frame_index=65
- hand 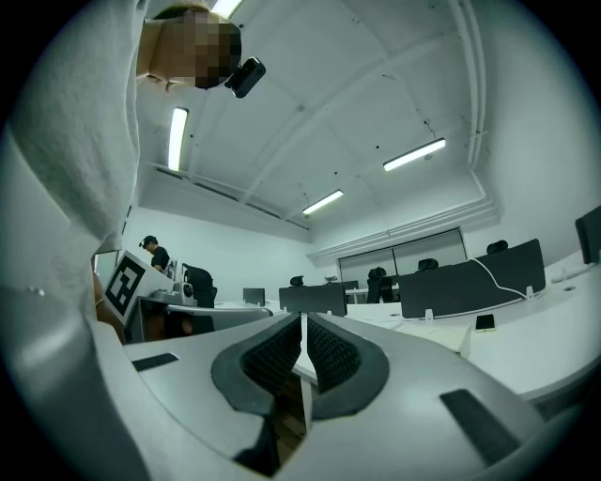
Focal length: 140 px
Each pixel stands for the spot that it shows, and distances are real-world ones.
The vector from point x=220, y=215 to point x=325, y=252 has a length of 10 ft.
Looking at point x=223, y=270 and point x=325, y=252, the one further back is point x=325, y=252.
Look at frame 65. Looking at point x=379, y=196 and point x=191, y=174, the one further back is point x=379, y=196.
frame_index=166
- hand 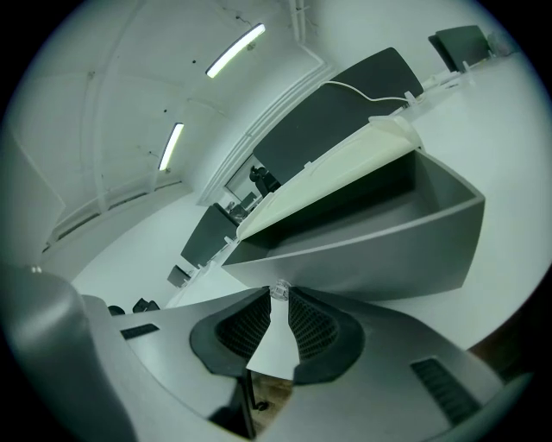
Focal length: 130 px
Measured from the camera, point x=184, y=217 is 10 ft away.
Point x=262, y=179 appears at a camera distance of 5 ft.
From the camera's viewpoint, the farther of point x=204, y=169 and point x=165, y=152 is point x=204, y=169.
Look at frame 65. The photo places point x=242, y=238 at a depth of 11 ft.
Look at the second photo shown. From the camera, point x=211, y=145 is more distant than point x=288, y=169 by 8 ft.
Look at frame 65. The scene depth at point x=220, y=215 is 11 ft.
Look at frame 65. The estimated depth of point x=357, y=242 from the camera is 12 ft.
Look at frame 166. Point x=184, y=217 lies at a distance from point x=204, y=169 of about 5 ft.
